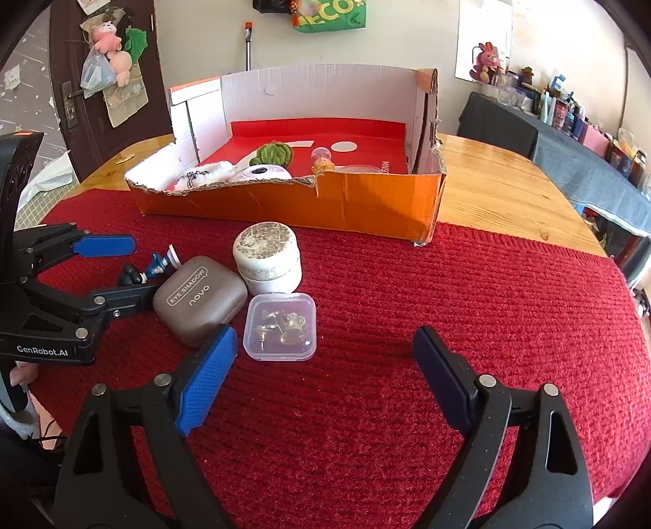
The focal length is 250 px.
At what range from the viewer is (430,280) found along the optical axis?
0.143m

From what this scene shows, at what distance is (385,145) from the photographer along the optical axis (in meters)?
0.288

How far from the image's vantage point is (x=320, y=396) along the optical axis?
100 millimetres

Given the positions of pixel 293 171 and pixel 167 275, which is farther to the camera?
pixel 293 171

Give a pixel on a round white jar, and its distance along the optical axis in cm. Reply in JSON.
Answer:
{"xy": [267, 257], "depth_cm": 11.9}

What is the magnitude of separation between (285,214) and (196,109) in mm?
229

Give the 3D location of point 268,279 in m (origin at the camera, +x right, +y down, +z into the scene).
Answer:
(-0.028, 0.010, 0.125)

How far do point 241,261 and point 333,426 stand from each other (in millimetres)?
89

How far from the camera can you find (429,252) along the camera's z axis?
0.160 meters

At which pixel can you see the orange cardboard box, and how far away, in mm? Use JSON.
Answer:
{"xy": [285, 204], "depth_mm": 154}

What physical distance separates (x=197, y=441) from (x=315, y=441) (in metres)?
0.055

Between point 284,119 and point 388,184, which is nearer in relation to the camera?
point 388,184

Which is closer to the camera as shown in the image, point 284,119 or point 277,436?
point 277,436

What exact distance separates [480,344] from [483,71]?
51.11 inches

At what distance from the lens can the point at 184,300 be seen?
116 millimetres

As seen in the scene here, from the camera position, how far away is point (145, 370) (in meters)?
0.104

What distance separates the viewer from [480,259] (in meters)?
0.154

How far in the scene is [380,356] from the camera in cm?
11.3

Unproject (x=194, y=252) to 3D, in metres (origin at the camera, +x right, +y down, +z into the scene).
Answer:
(-0.095, -0.006, 0.168)

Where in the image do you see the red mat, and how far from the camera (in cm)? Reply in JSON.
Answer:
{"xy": [448, 293], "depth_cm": 13.6}

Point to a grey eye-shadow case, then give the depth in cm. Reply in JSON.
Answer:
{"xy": [199, 301], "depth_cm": 11.6}

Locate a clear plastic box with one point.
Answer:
[281, 328]
